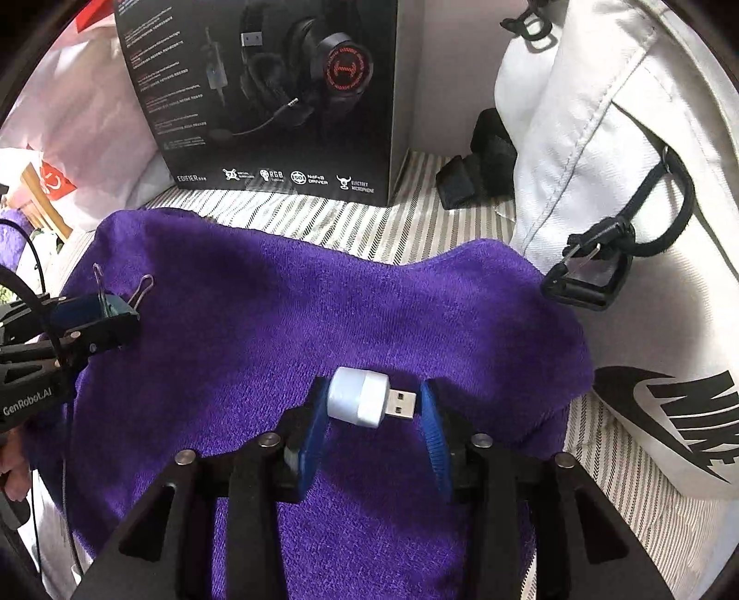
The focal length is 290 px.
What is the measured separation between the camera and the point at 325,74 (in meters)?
0.11

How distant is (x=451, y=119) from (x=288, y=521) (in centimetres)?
29.4

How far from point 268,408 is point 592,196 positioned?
0.16 metres

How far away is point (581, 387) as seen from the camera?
0.283 ft

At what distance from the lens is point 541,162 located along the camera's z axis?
0.279 feet

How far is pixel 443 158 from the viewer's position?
22.5 cm

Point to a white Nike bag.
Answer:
[624,184]

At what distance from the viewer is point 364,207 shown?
7.47 inches

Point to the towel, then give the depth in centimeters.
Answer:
(277, 300), 13.8 centimeters

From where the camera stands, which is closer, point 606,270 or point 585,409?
point 606,270

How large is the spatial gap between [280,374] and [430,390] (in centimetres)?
7.0

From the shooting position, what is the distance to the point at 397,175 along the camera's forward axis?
0.635ft

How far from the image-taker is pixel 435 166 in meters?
0.22

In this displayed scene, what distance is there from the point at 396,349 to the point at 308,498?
7.9 cm

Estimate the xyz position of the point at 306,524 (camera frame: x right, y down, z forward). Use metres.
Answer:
(-0.030, 0.091, 0.096)

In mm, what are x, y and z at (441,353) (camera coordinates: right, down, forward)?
(29, 17, 121)

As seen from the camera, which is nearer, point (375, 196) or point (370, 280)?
point (370, 280)

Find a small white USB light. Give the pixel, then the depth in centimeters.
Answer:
[355,399], 10.4 centimeters

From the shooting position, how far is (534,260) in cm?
10.5

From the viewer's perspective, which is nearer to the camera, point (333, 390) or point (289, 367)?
point (333, 390)
